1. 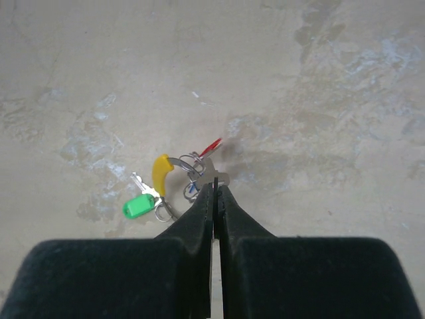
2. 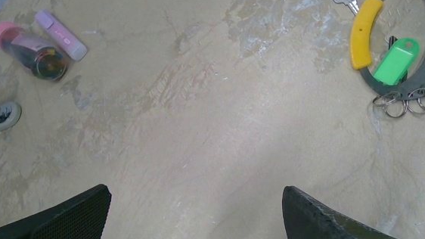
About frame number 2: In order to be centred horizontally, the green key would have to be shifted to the left.
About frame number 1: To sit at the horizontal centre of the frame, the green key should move right.
